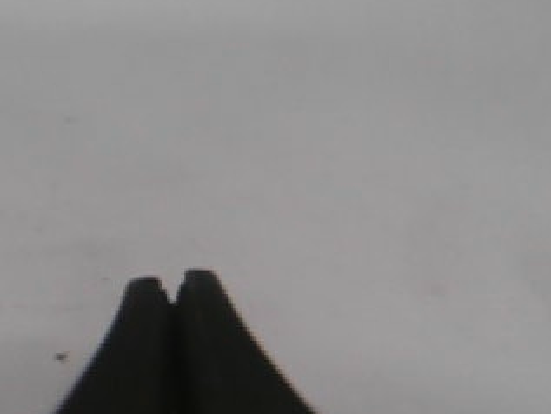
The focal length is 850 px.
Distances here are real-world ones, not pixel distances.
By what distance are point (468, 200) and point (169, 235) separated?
0.055 meters

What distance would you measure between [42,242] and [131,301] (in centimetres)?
5.6

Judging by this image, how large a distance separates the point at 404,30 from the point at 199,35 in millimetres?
39

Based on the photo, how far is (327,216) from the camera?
0.159 meters

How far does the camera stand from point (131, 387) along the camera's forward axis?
8.6 centimetres

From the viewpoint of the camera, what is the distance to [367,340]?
0.158 meters

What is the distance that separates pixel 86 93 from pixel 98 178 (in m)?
0.016

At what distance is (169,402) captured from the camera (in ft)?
0.284

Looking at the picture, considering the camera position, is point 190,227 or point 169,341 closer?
point 169,341

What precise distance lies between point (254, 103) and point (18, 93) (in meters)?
0.045

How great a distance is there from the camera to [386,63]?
0.161 m

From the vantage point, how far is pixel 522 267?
161 mm

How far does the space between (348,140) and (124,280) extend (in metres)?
0.049

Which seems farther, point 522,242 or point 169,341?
point 522,242

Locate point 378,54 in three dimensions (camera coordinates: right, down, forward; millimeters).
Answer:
(19, -29, 161)

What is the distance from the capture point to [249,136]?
0.159 metres

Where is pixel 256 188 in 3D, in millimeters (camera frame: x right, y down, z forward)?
(-4, -3, 158)

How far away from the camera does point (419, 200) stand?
160 mm

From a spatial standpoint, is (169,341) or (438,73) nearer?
(169,341)

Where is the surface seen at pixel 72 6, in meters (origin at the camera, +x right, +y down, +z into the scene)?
(-0.039, -0.038, 0.158)

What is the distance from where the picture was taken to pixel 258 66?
16.0cm
